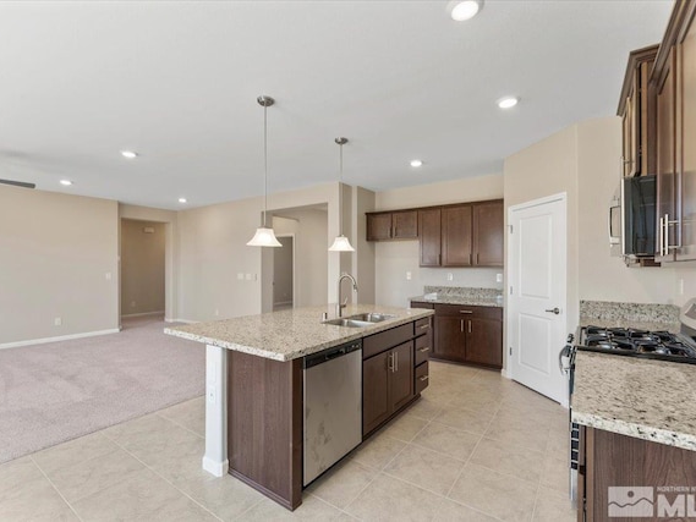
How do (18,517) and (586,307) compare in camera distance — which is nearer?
(18,517)

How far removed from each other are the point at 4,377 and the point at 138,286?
5.02m

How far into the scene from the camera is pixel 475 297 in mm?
4745

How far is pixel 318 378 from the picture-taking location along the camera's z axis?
6.56ft

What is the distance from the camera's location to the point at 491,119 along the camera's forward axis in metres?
2.93

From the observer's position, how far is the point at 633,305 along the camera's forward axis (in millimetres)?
2827

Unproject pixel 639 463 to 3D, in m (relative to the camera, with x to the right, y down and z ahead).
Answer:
(0.90, 0.63, 1.01)

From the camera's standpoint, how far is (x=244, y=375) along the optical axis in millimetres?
2075

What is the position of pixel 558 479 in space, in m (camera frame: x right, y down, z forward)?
(1.35, 1.40, 2.10)

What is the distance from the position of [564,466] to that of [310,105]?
3.25 metres

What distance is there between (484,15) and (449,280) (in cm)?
379

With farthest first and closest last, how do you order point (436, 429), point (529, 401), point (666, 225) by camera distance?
point (529, 401) → point (436, 429) → point (666, 225)

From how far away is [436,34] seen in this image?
185cm

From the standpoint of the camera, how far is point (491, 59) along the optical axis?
81.6 inches

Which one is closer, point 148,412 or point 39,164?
point 148,412

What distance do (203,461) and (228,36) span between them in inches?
107

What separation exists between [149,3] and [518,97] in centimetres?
249

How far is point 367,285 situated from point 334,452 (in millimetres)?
3513

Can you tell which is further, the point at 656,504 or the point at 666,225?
the point at 666,225

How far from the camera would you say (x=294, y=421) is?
6.01 feet

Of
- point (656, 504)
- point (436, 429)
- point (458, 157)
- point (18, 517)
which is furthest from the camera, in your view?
point (458, 157)

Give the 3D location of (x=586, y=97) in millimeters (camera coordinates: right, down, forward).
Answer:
(1850, -1272, 2548)

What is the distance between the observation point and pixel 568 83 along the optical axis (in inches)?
92.9
